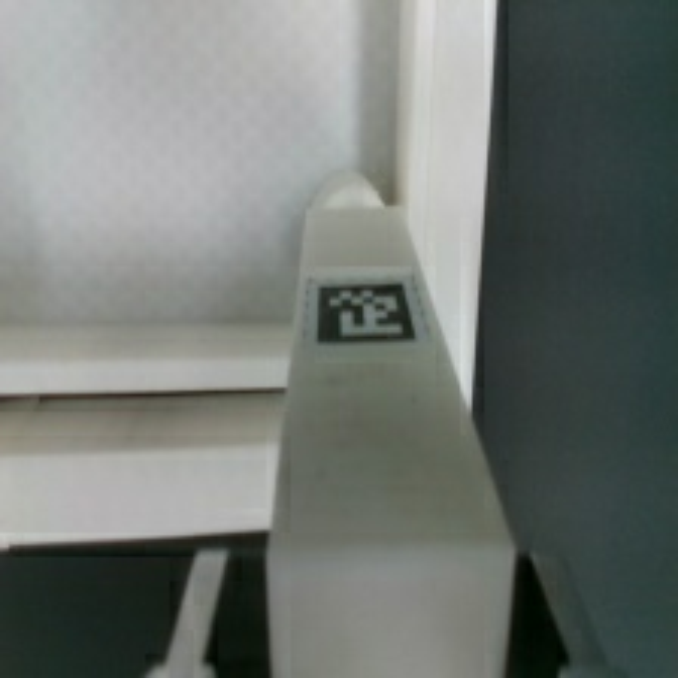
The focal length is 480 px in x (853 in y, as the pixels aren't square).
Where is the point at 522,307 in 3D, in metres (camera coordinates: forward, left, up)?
(0.210, -0.078, 0.007)

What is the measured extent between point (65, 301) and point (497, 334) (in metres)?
0.178

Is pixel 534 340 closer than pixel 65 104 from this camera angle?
No

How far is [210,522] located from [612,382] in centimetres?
18.1

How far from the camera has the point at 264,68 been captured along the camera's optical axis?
0.597 feet

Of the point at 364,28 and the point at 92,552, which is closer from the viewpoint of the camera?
the point at 364,28

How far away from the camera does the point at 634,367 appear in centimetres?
22.1

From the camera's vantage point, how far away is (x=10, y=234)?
181 millimetres

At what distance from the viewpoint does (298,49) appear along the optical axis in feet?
0.598

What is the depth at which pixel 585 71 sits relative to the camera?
196 mm

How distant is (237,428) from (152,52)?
84mm

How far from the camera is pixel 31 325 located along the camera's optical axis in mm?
187

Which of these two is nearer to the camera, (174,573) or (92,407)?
(92,407)

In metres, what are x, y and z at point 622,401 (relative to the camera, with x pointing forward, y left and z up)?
(0.223, -0.129, -0.018)

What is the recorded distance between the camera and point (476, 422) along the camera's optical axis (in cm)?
21.7

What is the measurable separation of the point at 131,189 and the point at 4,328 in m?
0.059

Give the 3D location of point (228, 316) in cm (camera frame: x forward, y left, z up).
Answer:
(19.5, 4.7, 0.4)

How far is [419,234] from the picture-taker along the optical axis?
172mm

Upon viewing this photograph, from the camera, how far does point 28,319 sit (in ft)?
0.614

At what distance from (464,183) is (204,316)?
10.6 cm

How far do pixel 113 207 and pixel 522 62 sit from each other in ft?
0.536
